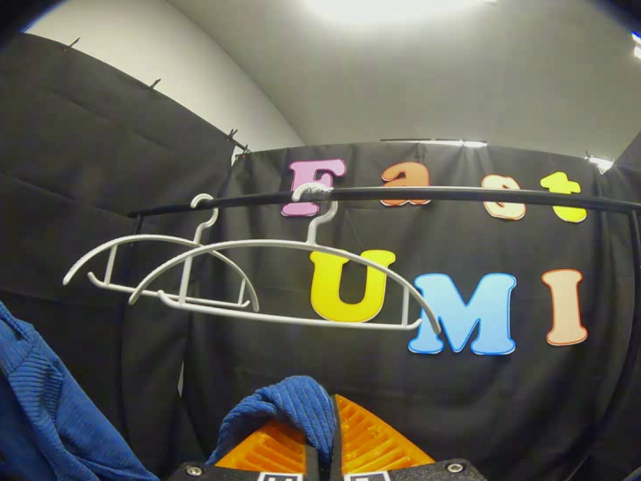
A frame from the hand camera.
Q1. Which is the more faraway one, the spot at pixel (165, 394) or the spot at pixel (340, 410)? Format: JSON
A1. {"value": "spot at pixel (165, 394)"}

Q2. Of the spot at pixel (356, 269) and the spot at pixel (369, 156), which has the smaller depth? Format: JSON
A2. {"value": "spot at pixel (356, 269)"}

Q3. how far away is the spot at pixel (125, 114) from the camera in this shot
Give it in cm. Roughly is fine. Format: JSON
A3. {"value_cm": 86}

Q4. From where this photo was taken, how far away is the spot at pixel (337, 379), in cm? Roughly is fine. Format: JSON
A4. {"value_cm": 79}

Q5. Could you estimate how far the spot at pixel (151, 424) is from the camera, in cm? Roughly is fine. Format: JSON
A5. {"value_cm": 71}

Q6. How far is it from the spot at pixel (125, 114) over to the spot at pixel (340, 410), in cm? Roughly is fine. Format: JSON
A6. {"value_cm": 131}

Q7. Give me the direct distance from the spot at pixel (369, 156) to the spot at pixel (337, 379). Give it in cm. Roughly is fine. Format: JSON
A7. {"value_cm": 102}

